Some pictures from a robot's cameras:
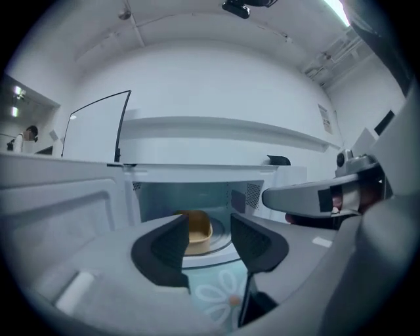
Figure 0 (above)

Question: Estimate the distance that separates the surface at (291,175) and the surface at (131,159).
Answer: 125.6 centimeters

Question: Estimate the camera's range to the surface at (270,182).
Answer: 22.1 centimeters

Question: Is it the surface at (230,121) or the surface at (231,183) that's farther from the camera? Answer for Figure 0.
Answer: The surface at (230,121)

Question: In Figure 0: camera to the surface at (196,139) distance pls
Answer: 98.2 centimeters

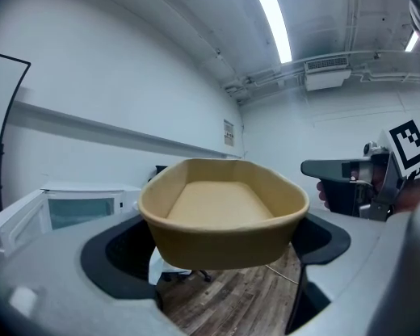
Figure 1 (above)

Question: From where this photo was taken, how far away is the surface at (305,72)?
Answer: 150.8 centimeters

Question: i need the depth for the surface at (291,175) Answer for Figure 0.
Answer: 20.6 centimeters

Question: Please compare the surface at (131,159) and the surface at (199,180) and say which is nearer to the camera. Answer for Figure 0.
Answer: The surface at (199,180)

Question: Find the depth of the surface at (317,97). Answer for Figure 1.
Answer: 186.8 centimeters

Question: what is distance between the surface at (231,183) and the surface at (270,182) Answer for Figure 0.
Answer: 19.9 centimeters

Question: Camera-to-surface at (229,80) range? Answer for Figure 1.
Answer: 222.8 centimeters

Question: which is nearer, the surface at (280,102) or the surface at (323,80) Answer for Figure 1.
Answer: The surface at (323,80)

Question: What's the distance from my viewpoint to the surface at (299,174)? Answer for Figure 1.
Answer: 226.8 centimeters

